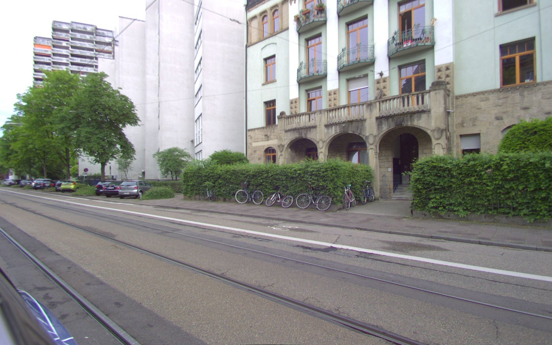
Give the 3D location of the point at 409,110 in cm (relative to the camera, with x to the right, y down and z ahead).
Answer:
(658, -282, 1373)

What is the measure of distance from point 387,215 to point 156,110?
117 ft

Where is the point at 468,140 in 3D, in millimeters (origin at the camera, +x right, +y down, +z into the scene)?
(9637, -1479, 14058)

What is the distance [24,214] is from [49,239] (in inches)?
286

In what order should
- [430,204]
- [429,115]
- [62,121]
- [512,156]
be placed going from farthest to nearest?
[62,121] → [429,115] → [430,204] → [512,156]

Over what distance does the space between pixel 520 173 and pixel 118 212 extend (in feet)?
49.4

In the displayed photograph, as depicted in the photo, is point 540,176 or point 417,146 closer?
point 540,176

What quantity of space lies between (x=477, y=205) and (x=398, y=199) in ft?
21.3

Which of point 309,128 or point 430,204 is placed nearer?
point 430,204

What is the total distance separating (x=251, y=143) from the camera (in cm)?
2372

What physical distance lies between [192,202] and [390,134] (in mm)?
12283

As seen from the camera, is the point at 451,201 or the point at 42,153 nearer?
the point at 451,201

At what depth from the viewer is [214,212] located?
12883 mm

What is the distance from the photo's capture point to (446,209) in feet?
30.6

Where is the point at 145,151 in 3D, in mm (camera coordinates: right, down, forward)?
(-16801, -2656, 38056)

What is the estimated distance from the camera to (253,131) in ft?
77.5

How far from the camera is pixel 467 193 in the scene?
8.99 meters

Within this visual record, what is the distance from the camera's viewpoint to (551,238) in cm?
652

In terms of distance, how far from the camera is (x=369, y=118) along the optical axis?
15.1 metres

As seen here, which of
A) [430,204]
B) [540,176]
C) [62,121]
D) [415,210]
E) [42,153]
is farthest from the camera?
[42,153]

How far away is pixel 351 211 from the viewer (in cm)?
1182

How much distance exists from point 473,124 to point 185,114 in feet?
97.1

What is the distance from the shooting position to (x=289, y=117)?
18.6m
